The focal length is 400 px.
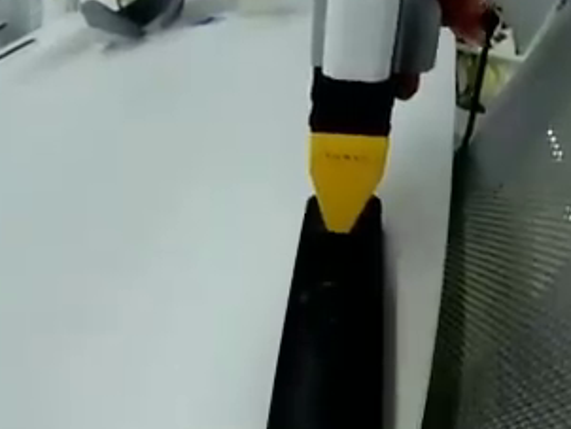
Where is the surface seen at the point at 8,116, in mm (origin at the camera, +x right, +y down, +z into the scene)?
(-342, -126, 396)

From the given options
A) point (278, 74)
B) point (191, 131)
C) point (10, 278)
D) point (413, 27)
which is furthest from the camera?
point (278, 74)

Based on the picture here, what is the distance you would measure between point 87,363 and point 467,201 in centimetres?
21.3

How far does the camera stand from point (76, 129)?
1.076 ft

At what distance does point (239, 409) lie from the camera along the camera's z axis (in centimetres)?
13.4

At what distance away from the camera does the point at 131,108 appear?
1.127 ft

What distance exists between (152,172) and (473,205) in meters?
0.20

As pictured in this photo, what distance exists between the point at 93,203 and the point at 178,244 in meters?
0.08

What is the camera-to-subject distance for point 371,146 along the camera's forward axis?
124mm

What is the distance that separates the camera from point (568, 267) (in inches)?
5.01

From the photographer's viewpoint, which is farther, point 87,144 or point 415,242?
point 87,144

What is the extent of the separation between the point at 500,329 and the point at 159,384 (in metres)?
0.14

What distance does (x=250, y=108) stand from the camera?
315mm

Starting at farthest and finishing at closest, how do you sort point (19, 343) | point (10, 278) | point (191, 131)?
point (191, 131), point (10, 278), point (19, 343)

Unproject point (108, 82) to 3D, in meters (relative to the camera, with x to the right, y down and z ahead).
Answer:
(-0.204, -0.153, 0.411)

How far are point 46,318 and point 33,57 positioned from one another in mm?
670

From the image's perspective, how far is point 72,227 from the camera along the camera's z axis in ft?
0.73

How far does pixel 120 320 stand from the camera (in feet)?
0.56

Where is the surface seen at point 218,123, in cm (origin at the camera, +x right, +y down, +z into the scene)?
(-5.2, -7.0, 30.0)

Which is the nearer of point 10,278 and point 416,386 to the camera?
point 416,386

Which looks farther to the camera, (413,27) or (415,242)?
(415,242)

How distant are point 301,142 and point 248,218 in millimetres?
80

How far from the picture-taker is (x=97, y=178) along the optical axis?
0.26m
